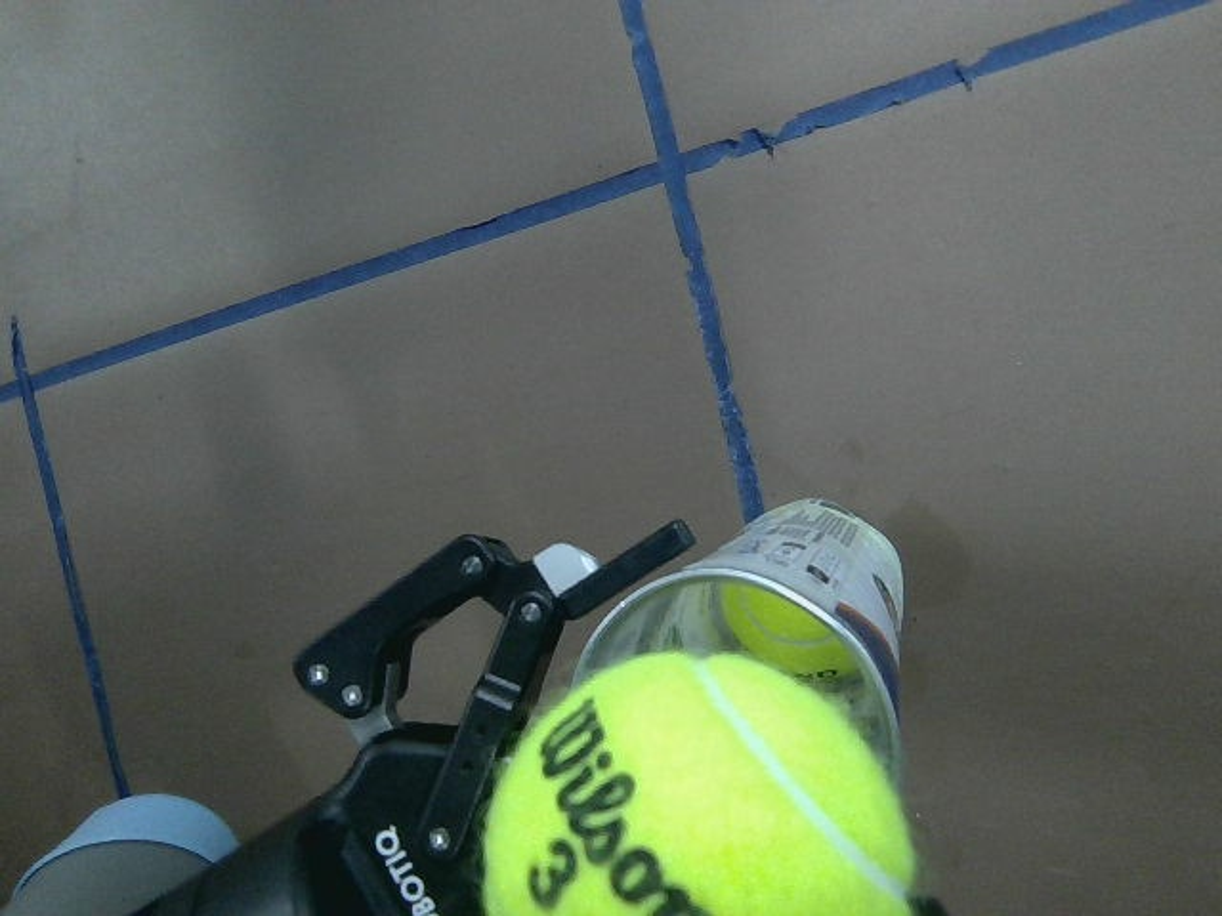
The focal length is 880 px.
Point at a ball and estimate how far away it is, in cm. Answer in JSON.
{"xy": [690, 787], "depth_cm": 12.6}
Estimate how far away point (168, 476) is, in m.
0.493
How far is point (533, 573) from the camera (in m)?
0.222
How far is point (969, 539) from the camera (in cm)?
37.7
